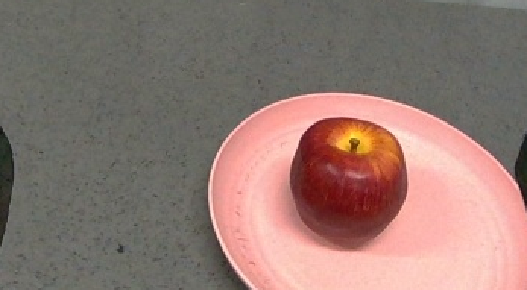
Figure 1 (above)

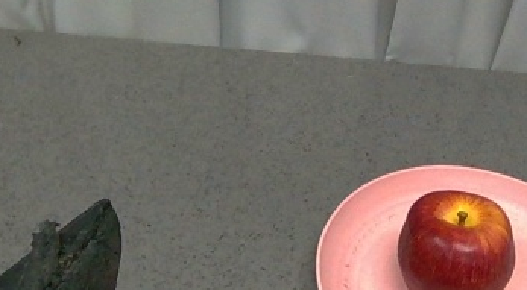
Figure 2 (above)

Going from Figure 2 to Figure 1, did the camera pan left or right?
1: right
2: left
1
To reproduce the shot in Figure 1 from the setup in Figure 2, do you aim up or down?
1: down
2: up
1
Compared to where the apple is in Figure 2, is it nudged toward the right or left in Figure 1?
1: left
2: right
1
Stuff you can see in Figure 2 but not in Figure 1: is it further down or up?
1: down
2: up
2
